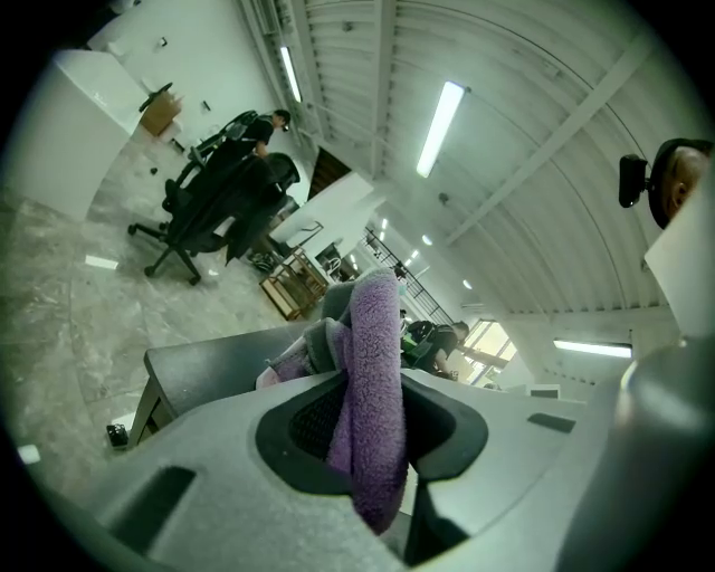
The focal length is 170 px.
Input: what is distance between the spot at pixel (381, 146) and the spot at pixel (249, 310)
In meters, please.
Output: A string stretched from the spot at pixel (381, 146) to the spot at pixel (249, 310) would measure 3.15 m.
Input: Who's farther from the camera here, the spot at pixel (345, 144) or the spot at pixel (381, 146)?
Output: Between the spot at pixel (345, 144) and the spot at pixel (381, 146), the one lying at greater depth is the spot at pixel (345, 144).
Input: how far the spot at pixel (503, 250) from the spot at pixel (345, 144)
In meters, please.
Output: Going straight from the spot at pixel (503, 250) to the spot at pixel (345, 144) covers 3.84 m.
Input: Estimate the camera's range to the spot at pixel (492, 249). In meters, please.
Output: The range from the camera to the spot at pixel (492, 249) is 2.22 m.
Input: Check if the spot at pixel (374, 159) is closer to camera than the spot at pixel (503, 250).
Output: no
Input: How far away does the spot at pixel (249, 310) sit from the point where this was shot? In meters, please.
Output: From where the picture was taken, the spot at pixel (249, 310) is about 1.54 m away.
Input: Range to the spot at pixel (477, 234)? In meters, please.
Output: The scene depth at the spot at pixel (477, 234) is 2.27 m.
